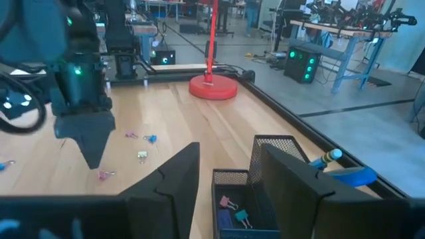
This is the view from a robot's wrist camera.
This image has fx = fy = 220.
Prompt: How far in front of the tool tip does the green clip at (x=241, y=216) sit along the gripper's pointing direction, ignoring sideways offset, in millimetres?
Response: Estimated 124 millimetres.

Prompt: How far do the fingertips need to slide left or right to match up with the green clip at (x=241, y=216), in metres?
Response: Should be 0.028 metres right.

